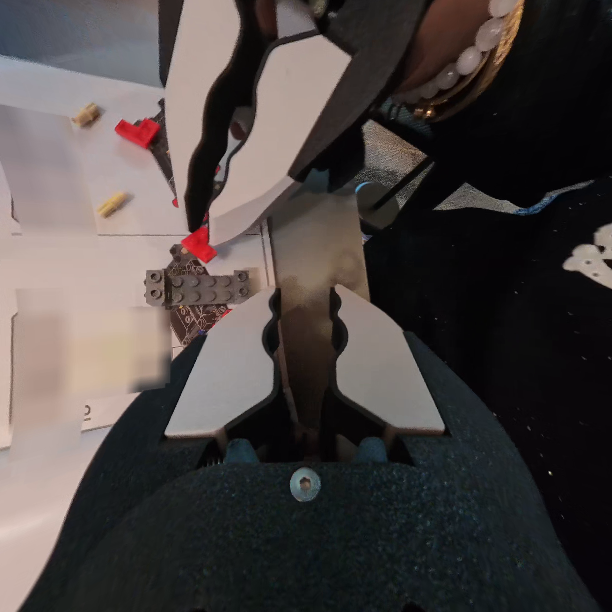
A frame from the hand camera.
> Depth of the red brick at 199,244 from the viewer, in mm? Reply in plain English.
The distance from the camera to the red brick at 199,244 is 129 millimeters.
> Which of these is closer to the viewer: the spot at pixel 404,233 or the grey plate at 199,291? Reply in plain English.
Between the spot at pixel 404,233 and the grey plate at 199,291, the one closer to the camera is the grey plate at 199,291.
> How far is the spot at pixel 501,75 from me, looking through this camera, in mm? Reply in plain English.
Relative to the camera, the spot at pixel 501,75 sits at a depth of 171 millimeters.
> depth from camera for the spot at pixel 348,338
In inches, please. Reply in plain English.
Seen from the camera, the spot at pixel 348,338 lies at a depth of 4 inches.
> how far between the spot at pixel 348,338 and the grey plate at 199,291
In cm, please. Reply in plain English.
From the spot at pixel 348,338 to the grey plate at 199,291 it is 9 centimeters.
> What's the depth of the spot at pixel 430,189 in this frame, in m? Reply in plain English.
Measured from the camera, the spot at pixel 430,189 is 0.39 meters away.
